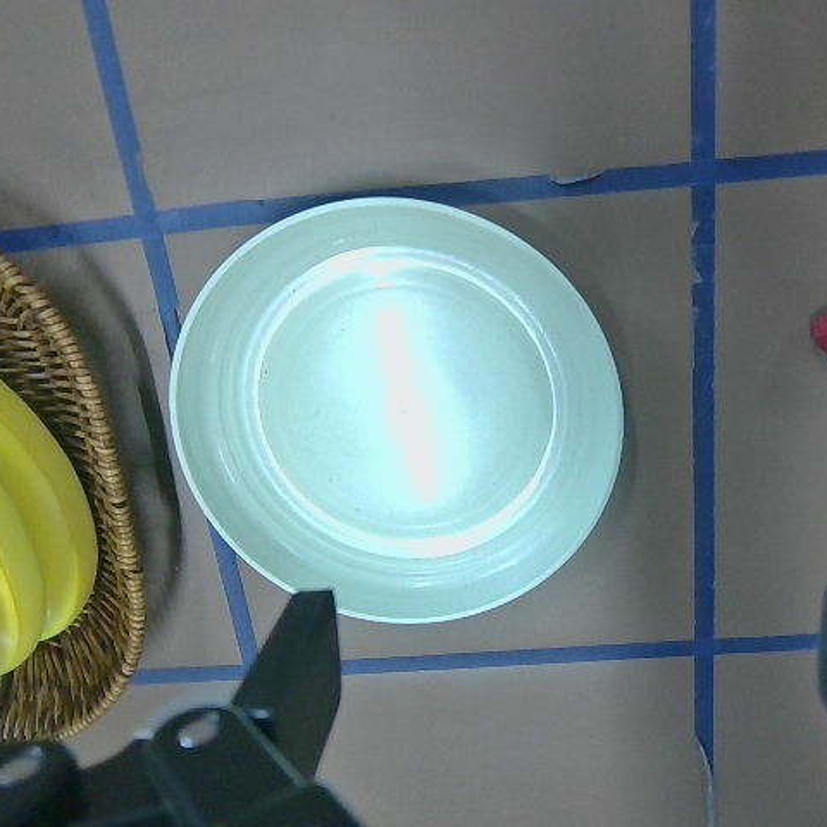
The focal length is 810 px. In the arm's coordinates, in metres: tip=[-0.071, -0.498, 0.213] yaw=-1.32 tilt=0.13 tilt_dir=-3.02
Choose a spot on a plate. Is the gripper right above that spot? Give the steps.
Plate: at (397, 391)
Going straight down, the gripper lands at: (563, 351)
Gap right in the picture ≈ -0.074 m
Gap up in the picture ≈ -0.020 m
Picture right, in the arm's axes = (cos(yaw), sin(yaw)) = (cos(-1.32), sin(-1.32)) = (0.248, -0.969)
Picture up, in the arm's axes = (-sin(yaw), cos(yaw)) = (0.969, 0.248)
Move = gap right × picture right + gap up × picture up = -0.074 × (0.248, -0.969) + (-0.020) × (0.969, 0.248) = (-0.038, 0.067) m
New position = tip + move = (-0.071, -0.498) + (-0.038, 0.067) = (-0.109, -0.431) m
Length of the move = √((-0.038)² + 0.067²) = 0.077 m
Lined up (within 0.02 m)? 0.077 ≥ 0.02, so no
